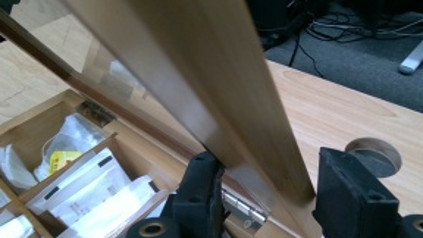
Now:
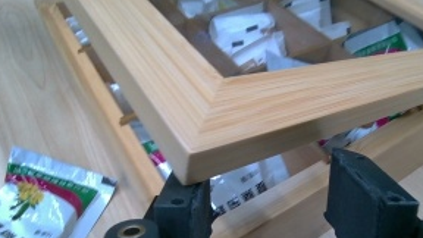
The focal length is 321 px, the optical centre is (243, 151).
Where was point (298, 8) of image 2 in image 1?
[69, 189]
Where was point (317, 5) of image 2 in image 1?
[98, 172]
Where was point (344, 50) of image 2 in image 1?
out of view
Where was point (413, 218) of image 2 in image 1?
on the gripper
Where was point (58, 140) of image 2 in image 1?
out of view
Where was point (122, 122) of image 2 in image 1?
out of view
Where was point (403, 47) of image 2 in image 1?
hidden
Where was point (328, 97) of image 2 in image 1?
out of view
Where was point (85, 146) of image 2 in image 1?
out of view
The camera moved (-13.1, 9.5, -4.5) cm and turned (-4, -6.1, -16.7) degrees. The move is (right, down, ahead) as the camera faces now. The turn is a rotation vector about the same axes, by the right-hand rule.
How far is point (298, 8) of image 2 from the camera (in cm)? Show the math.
Same point in image 1: (69, 189)
Lens distortion: small
With the camera's turn undone = (69, 189) rotated by (4, 6.1, 16.7) degrees = (110, 121)
Parallax in x = 110 − 298 = -188 px
Pixels from centre = 110 − 243 = -133 px
Depth = (focal length × move right − pixels from centre × move ahead) ÷ parallax = (321 × (-13.1) − (-133) × (-4.5)) ÷ (-188) = (-4205.1 − 598.5) ÷ (-188) = -4803.6 ÷ (-188) = 25.6 cm
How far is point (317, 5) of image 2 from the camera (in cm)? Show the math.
Same point in image 1: (98, 172)
Lens distortion: small
With the camera's turn undone = (98, 172) rotated by (4, 6.1, 16.7) degrees = (140, 113)
Parallax in x = 140 − 317 = -177 px
Pixels from centre = 140 − 243 = -103 px
Depth = (focal length × move right − pixels from centre × move ahead) ÷ parallax = (321 × (-13.1) − (-103) × (-4.5)) ÷ (-177) = (-4205.1 − 463.5) ÷ (-177) = -4668.6 ÷ (-177) = 26.4 cm
